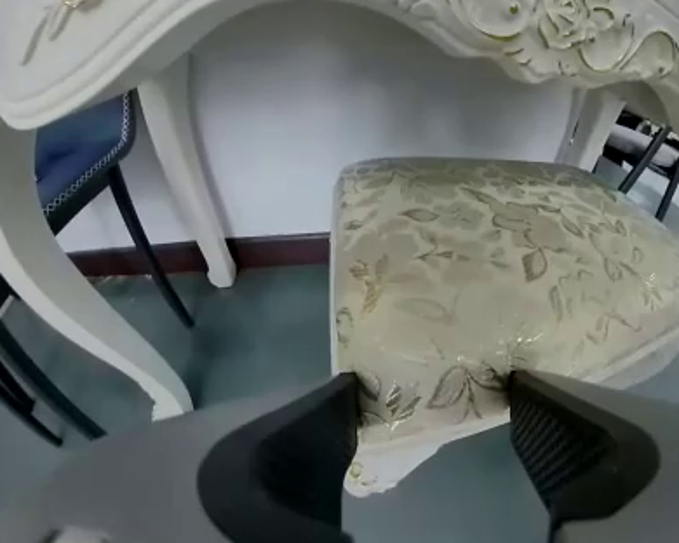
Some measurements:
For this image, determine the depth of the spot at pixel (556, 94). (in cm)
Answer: 39.2
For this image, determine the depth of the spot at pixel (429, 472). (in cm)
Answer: 38.0
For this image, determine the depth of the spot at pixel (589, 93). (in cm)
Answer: 33.0
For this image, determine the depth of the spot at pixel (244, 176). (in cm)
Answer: 59.8
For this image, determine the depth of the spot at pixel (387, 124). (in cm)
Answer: 50.2
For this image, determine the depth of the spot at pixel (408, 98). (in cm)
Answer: 45.8
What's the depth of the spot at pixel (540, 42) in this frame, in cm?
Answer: 8.5
